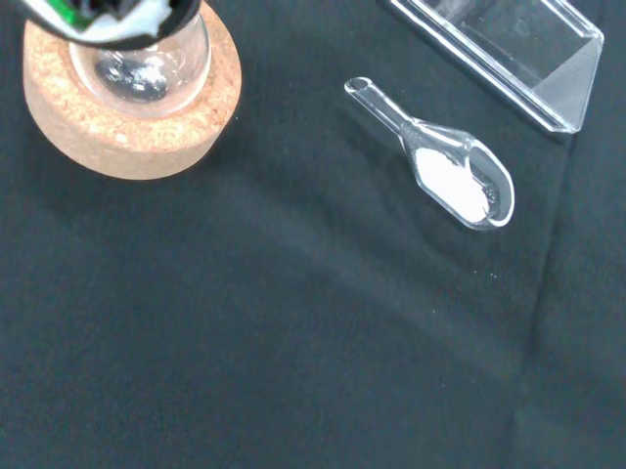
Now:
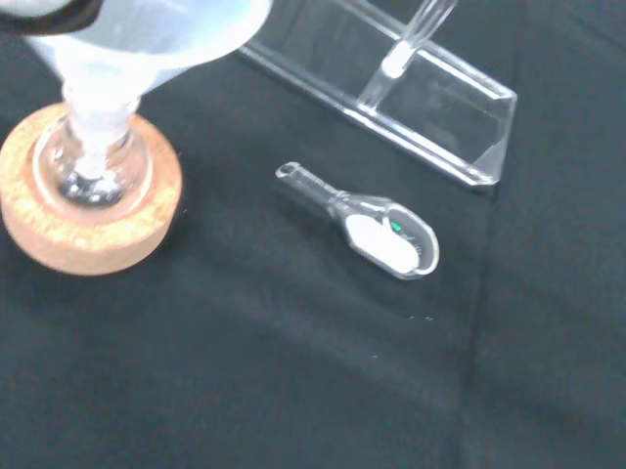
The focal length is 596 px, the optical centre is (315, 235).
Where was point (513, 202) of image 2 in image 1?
[590, 156]
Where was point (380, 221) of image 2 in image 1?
[458, 158]
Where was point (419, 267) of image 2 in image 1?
[492, 217]
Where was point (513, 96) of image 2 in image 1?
[600, 36]
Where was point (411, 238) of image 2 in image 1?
[486, 183]
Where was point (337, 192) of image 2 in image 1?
[411, 120]
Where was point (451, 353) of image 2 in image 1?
[513, 316]
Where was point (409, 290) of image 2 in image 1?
[476, 242]
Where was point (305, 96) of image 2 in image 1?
[380, 1]
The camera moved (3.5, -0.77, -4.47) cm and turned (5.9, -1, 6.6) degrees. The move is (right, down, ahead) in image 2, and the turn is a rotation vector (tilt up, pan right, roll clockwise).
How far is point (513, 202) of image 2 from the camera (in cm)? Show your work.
Match in image 1: (590, 156)
Lens distortion: small
Corrected for the turn = (590, 156) rotated by (-5.9, 1, -6.6) degrees = (592, 186)
Disparity in x = 592 - 513 = 79 px
Pixels from centre = 592 - 315 = 277 px
Depth = (focal length * move right - pixels from centre * move ahead) / disparity = (596 * 3.5 - 277 * (-4.47)) / 79 = (2086 - (-1238.19)) / 79 = 3324.19 / 79 = 42.1 cm
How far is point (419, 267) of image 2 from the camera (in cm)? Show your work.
Match in image 1: (492, 217)
Lens distortion: small
Corrected for the turn = (492, 217) rotated by (-5.9, 1, -6.6) degrees = (504, 257)
Disparity in x = 504 - 419 = 85 px
Pixels from centre = 504 - 315 = 189 px
Depth = (focal length * move right - pixels from centre * move ahead) / disparity = (596 * 3.5 - 189 * (-4.47)) / 85 = (2086 - (-844.83)) / 85 = 2930.83 / 85 = 34.5 cm
